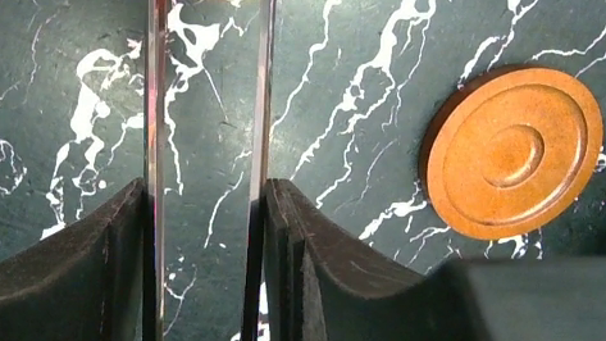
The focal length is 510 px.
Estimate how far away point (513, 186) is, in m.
0.30
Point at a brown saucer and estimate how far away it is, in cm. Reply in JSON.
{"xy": [510, 148], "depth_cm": 29.6}
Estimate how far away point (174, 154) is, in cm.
27.6
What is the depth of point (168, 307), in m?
0.31
